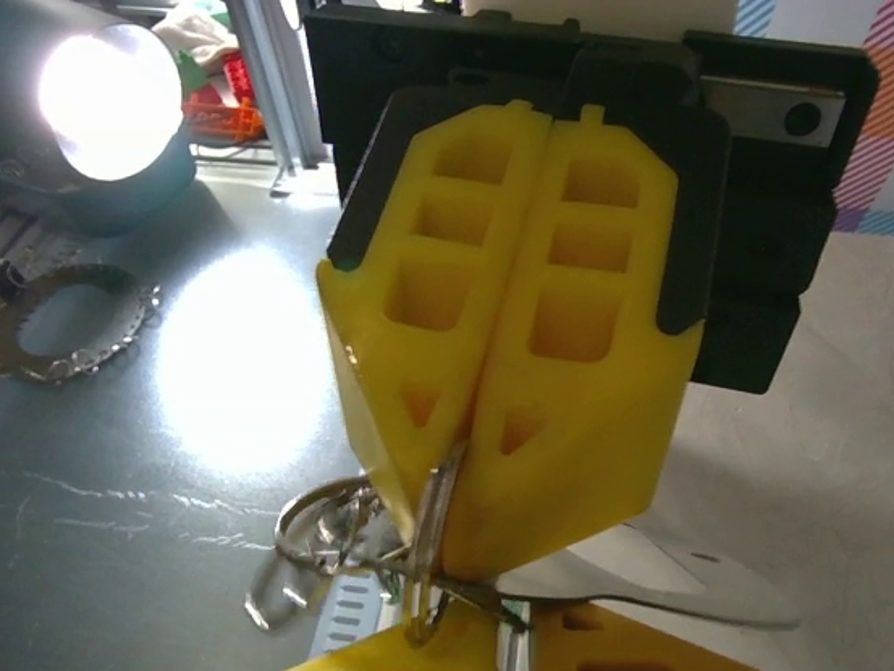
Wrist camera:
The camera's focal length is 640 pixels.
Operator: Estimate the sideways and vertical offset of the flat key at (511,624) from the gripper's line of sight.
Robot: left by 0.0 inches, up by 0.3 inches
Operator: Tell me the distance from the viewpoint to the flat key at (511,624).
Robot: 3.3 inches
